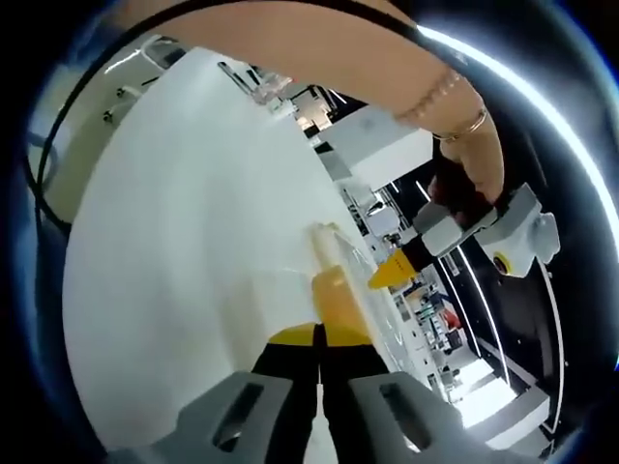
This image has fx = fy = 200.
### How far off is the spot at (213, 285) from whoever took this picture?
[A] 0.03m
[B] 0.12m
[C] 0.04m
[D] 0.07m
B

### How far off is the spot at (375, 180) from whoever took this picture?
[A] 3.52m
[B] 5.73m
A

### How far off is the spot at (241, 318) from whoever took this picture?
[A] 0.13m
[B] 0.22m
A

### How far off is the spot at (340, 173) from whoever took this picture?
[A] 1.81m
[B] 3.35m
A

